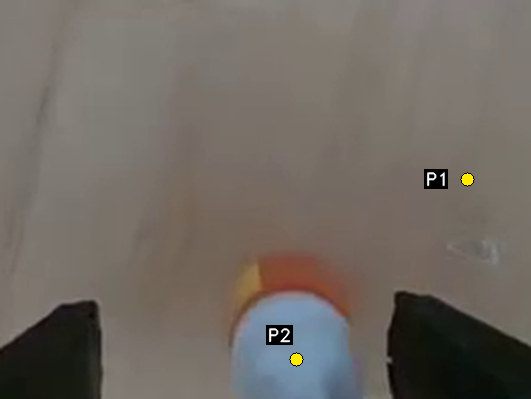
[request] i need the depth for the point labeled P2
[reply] about 9.5 cm
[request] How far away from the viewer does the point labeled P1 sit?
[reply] about 13.4 cm
